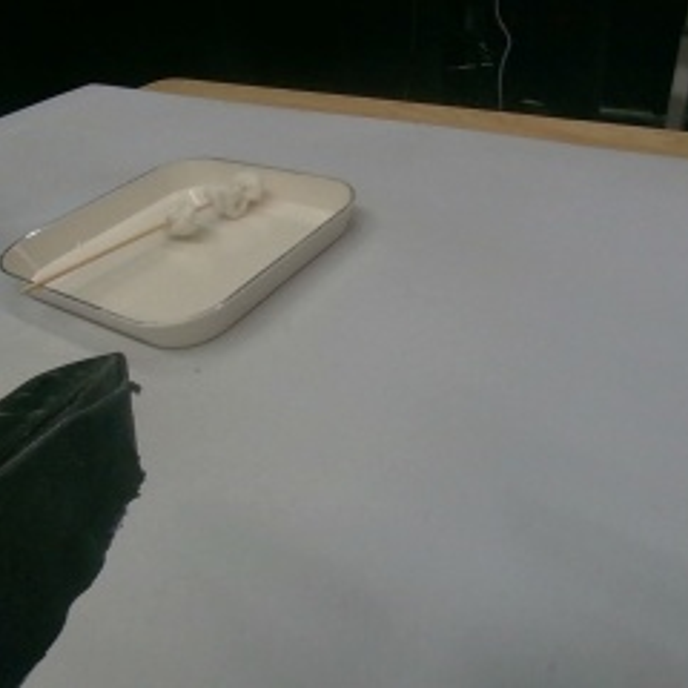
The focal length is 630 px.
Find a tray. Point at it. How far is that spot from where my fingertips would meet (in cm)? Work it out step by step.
Where the fingertips would meet: at (423, 380), depth ≈ 11.2 cm
Tray: at (242, 308), depth ≈ 28.0 cm
Forward = object depth - fingertip depth = 28.0 - 11.2 = 16.8 cm
Right of the fingertips ≈ -6.8 cm
Down from the fingertips ≈ -2.2 cm
Distance = √(forward² + right² + down²) = √(16.8² + (-6.8)² + (-2.2)²) = 18.3 cm
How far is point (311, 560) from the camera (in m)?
0.187
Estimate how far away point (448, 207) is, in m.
0.357
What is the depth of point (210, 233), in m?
0.356
